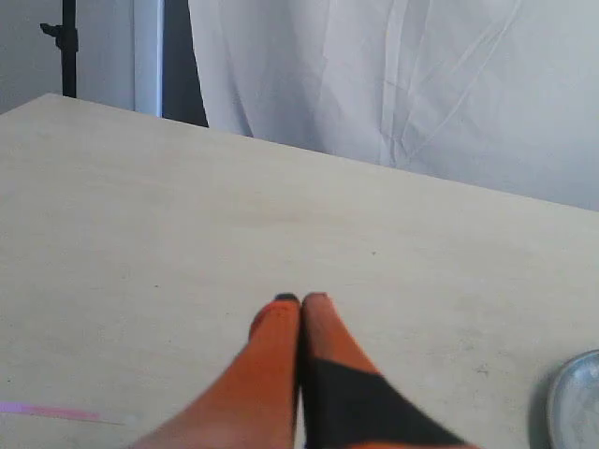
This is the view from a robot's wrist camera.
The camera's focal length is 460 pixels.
the point at x=512, y=147 depth from viewpoint: 752 millimeters
the dark stand camera distance: 697 millimeters
